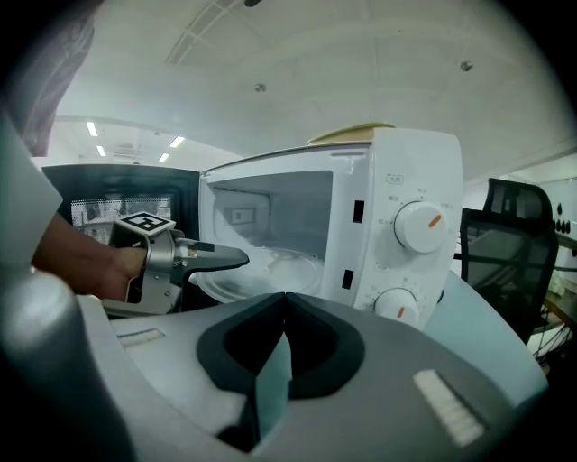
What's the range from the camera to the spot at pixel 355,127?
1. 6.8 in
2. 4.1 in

1

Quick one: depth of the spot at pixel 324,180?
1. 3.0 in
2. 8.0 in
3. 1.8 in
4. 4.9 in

2

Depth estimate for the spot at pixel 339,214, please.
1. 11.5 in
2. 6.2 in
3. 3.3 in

2

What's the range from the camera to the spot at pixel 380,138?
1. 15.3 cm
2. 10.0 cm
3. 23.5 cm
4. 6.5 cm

2

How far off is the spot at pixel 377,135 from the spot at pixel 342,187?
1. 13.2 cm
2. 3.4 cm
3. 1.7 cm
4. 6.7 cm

4

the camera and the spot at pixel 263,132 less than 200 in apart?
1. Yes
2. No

1

